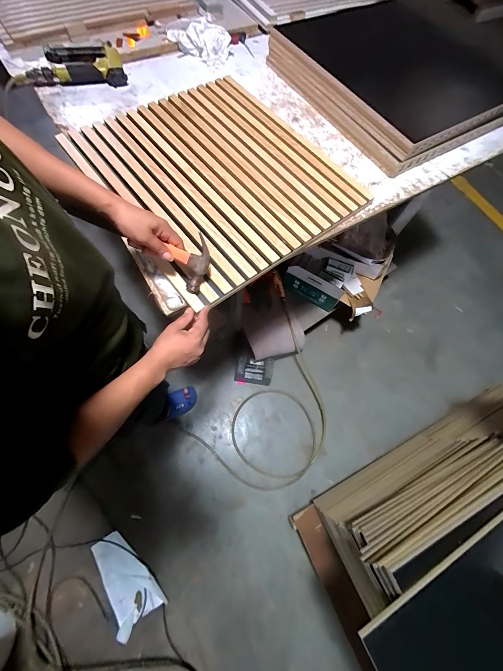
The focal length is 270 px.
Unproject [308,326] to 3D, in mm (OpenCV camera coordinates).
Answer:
(260, -43, 1217)

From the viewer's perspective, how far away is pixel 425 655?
47.7 cm

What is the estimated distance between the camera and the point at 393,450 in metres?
1.127

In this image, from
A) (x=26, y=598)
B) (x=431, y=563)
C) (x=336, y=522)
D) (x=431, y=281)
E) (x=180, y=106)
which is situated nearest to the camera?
(x=431, y=563)

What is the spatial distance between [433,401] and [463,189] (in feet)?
4.836

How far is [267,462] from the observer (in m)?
1.148

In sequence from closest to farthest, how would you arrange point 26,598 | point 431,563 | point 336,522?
point 431,563, point 336,522, point 26,598

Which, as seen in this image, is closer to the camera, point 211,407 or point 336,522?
point 336,522

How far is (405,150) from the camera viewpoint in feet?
2.109

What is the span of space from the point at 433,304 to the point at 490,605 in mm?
1320

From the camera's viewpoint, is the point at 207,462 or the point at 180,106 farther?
the point at 207,462

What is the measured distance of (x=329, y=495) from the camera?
98.1cm

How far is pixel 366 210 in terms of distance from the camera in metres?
0.643

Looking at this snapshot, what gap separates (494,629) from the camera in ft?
1.609

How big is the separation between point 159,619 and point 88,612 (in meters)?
0.251

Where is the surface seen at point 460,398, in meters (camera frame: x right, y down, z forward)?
(0.995, 0.301, 1.271)

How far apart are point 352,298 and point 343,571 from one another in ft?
3.174

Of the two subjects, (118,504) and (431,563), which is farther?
(118,504)

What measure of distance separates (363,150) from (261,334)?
0.731 metres

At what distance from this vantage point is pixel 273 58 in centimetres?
81.4

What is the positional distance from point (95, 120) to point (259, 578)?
1.545 meters

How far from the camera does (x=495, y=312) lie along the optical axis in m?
1.525

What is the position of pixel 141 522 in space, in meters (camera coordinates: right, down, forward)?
(-0.429, 0.727, 1.039)
